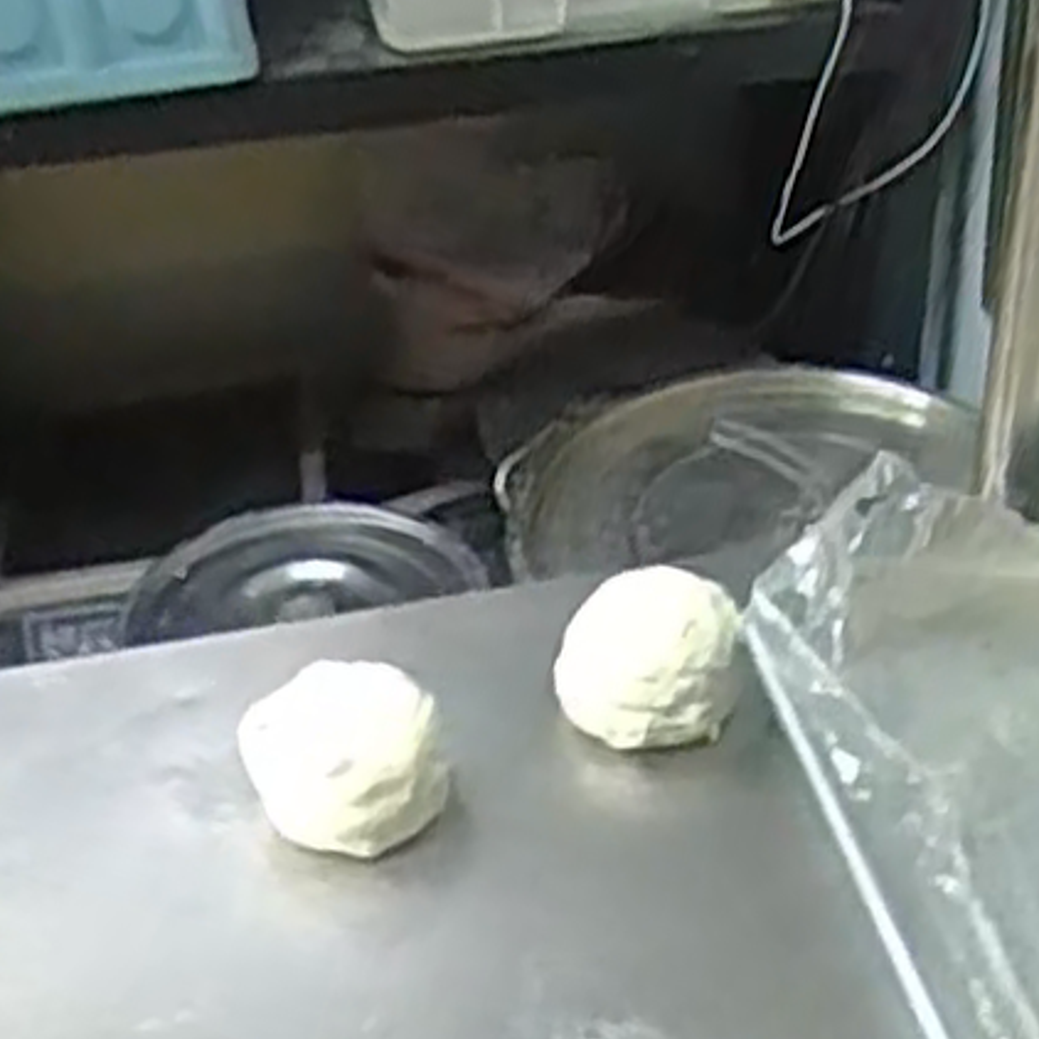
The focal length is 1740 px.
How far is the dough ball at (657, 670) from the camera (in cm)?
73.2
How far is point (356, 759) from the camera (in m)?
0.664
